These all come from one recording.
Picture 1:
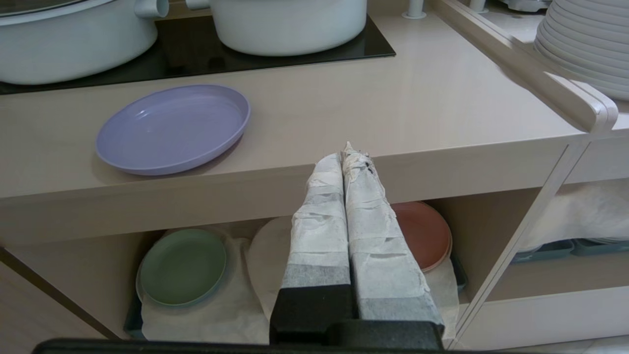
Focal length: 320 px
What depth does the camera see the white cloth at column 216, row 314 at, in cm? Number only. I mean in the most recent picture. 69.4
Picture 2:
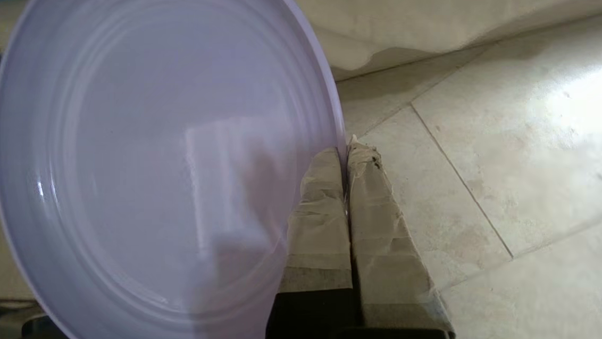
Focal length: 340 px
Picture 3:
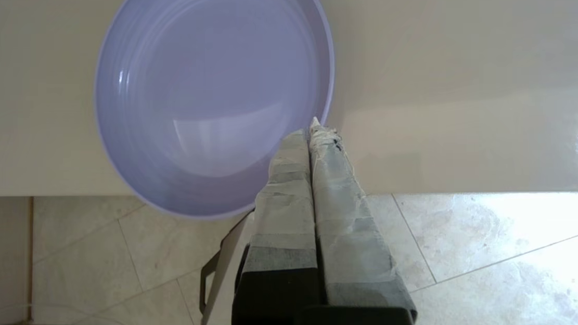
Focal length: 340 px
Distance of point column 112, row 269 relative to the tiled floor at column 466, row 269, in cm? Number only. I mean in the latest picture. 139.7
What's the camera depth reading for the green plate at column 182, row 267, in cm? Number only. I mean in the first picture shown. 75.5
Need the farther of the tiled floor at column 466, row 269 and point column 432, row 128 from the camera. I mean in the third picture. tiled floor at column 466, row 269
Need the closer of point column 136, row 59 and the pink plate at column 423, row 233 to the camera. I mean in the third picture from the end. point column 136, row 59
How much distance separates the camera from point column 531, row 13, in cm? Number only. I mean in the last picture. 19.8
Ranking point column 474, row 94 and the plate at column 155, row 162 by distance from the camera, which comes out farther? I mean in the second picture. point column 474, row 94
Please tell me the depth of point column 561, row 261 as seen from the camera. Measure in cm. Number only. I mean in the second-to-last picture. 54.2
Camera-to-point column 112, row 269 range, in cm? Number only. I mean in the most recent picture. 145.9
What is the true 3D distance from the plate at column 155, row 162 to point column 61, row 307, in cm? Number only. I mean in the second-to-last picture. 8.9
